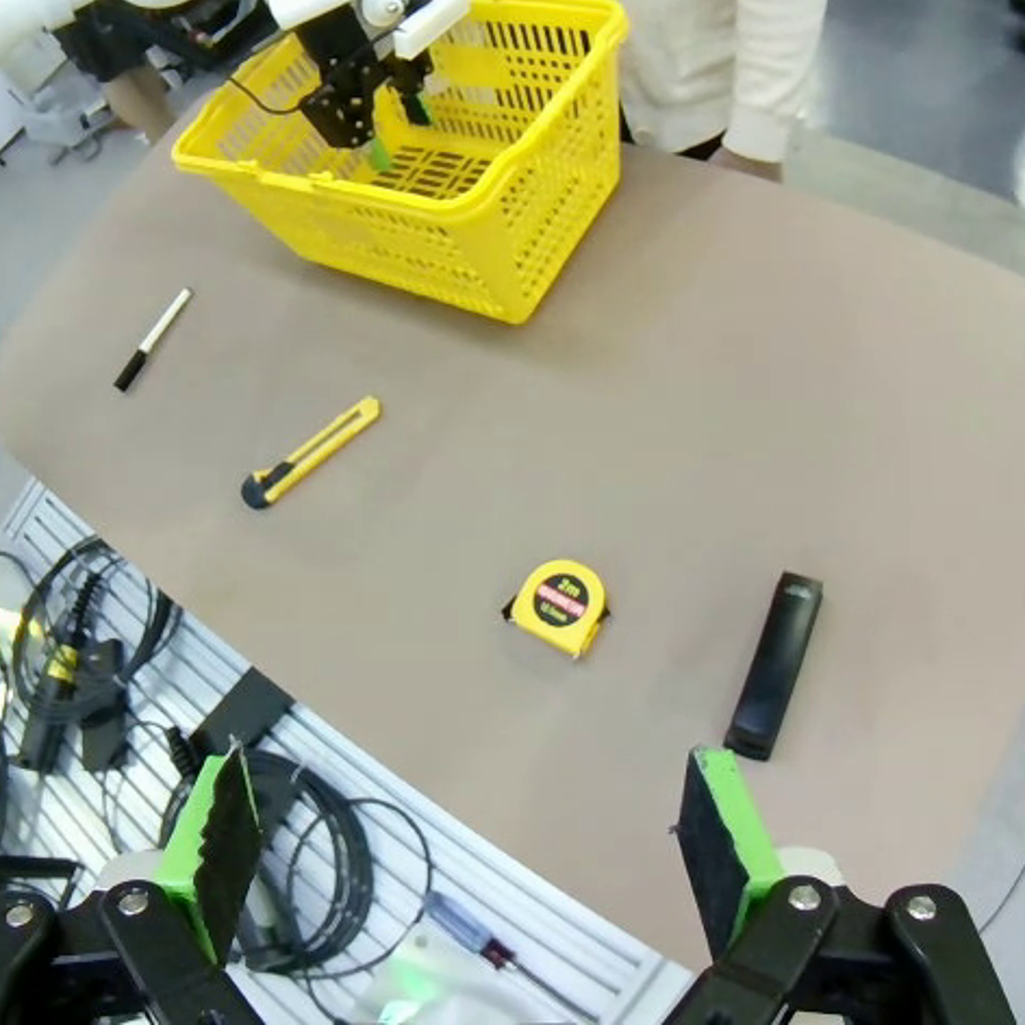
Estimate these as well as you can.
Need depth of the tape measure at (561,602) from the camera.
approx. 53.5 centimetres

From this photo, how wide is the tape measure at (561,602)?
approx. 6.0 centimetres

